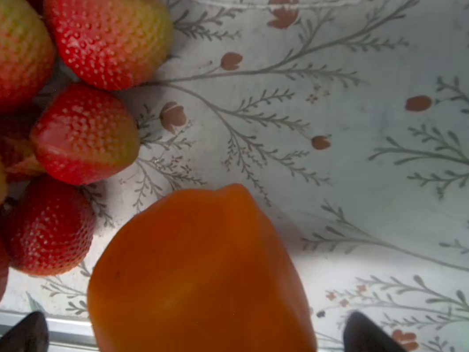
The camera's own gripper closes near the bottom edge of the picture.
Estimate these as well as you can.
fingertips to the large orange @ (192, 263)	1.1 in
